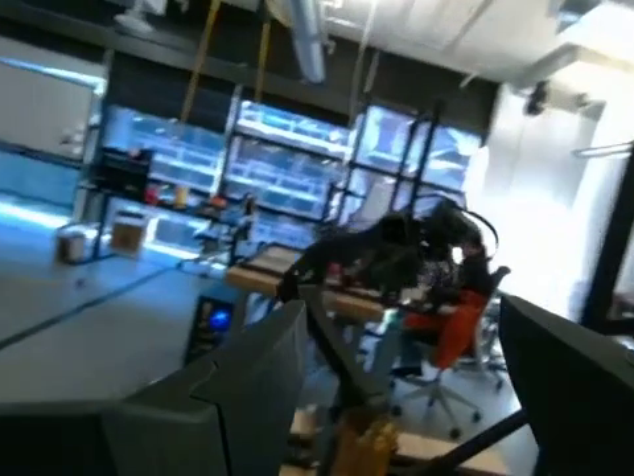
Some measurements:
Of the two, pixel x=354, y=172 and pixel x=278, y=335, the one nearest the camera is pixel x=278, y=335.
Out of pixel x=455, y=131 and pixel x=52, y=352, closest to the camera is pixel x=52, y=352.
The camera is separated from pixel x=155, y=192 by 5.0 metres.
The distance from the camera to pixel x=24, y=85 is 5.0 metres.
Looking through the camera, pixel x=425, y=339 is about 3.0 metres away.
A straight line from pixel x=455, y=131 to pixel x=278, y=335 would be 5.4 metres long.
